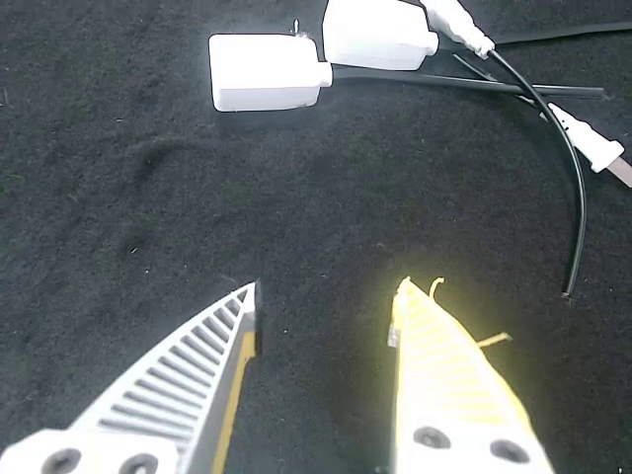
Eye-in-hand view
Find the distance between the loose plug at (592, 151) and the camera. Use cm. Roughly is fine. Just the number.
20

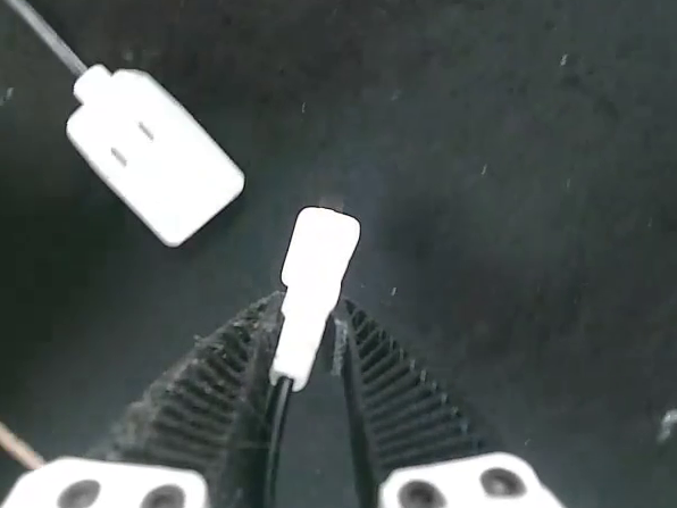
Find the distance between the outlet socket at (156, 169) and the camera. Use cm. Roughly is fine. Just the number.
15

